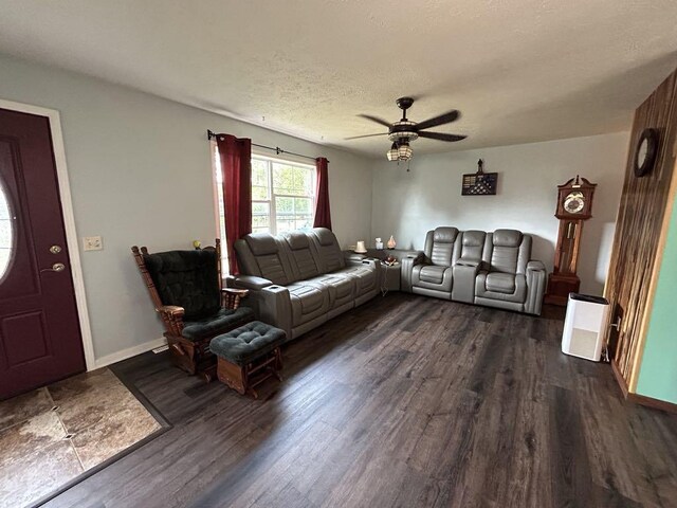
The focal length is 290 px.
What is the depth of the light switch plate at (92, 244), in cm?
237.1
